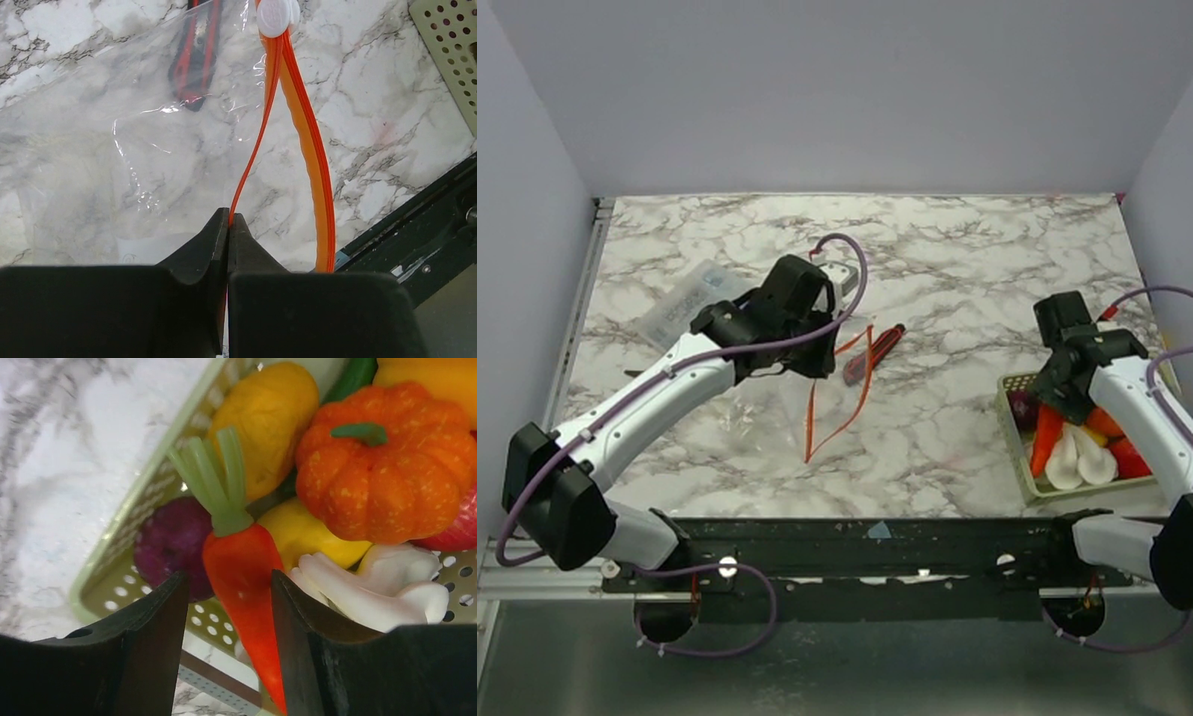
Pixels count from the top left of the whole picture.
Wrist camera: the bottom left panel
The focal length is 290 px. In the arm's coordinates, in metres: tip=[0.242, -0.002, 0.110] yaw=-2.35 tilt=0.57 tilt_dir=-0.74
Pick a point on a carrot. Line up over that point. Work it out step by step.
Carrot: at (249, 619)
Where the gripper would land: (228, 577)
Error right in the image ≈ 0.011 m
Error up in the image ≈ -0.023 m
Image right, in the arm's axes = (cos(yaw), sin(yaw)) = (cos(-2.35), sin(-2.35)) = (-0.703, -0.711)
Image up, in the arm's axes = (-sin(yaw), cos(yaw)) = (0.711, -0.703)
Move = error right × image right + error up × image up = 0.011 × (-0.703, -0.711) + (-0.023) × (0.711, -0.703) = (-0.024, 0.008) m
Goal = tip + move = (0.242, -0.002) + (-0.024, 0.008) = (0.218, 0.006) m
Distance to move = √((-0.024)² + 0.008²) = 0.025 m
Lined up before moving (within 0.02 m)? 0.025 ≥ 0.02, so no
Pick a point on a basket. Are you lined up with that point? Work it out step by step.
Basket: at (127, 526)
Where the gripper would land: (228, 577)
Error right in the image ≈ -0.059 m
Error up in the image ≈ 0.020 m
Image right, in the arm's axes = (cos(yaw), sin(yaw)) = (cos(-2.35), sin(-2.35)) = (-0.703, -0.711)
Image up, in the arm's axes = (-sin(yaw), cos(yaw)) = (0.711, -0.703)
Move = error right × image right + error up × image up = -0.059 × (-0.703, -0.711) + 0.020 × (0.711, -0.703) = (0.056, 0.028) m
Goal = tip + move = (0.242, -0.002) + (0.056, 0.028) = (0.298, 0.026) m
Distance to move = √(0.056² + 0.028²) = 0.063 m
Lined up (within 0.02 m)? 0.063 ≥ 0.02, so no
